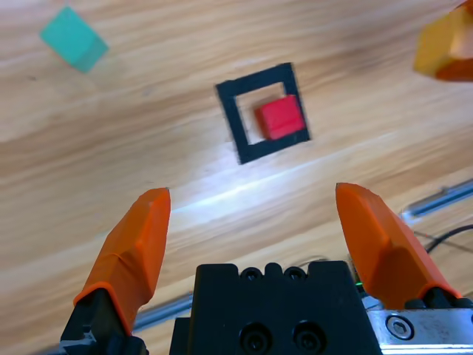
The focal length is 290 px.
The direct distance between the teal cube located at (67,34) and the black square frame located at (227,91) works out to 0.173 metres.
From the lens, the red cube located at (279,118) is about 0.331 metres away.
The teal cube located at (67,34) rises 0.041 metres from the table.
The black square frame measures 0.099 metres across.
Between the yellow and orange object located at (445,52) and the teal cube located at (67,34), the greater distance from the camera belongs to the teal cube.
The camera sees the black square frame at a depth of 0.354 metres.
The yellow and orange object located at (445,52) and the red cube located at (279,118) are 0.158 metres apart.
